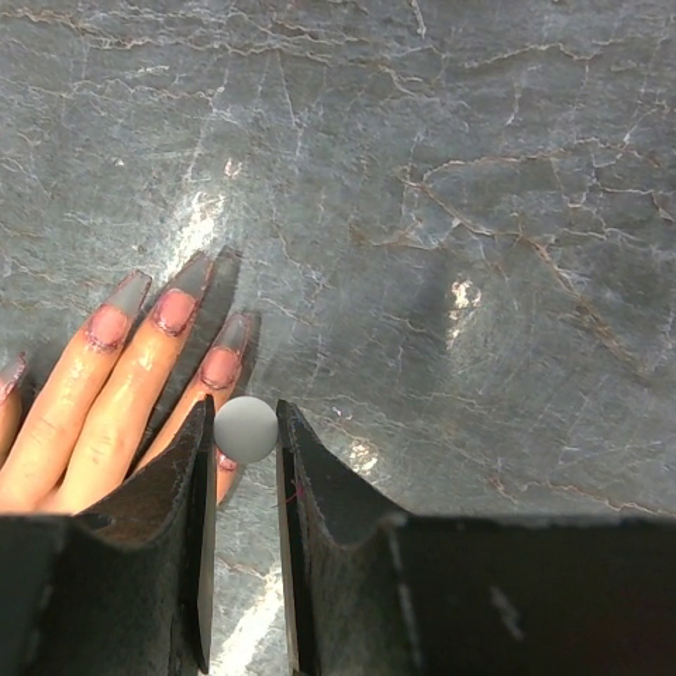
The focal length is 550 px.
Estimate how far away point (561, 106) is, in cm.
13.6
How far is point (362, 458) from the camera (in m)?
0.17
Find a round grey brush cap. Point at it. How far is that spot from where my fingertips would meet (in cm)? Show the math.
Where the fingertips would meet: at (249, 416), depth ≈ 14.9 cm
Round grey brush cap: at (245, 421), depth ≈ 14.0 cm
Forward = object depth - fingertip depth = 14.0 - 14.9 = -0.9 cm
Right of the fingertips ≈ -0.1 cm
Down from the fingertips ≈ 0.0 cm
Straight-line distance = sqrt(forward^2 + right^2 + down^2) = sqrt((-0.9)^2 + (-0.1)^2 + 0.0^2) = 0.9 cm
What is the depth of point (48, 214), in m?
0.18
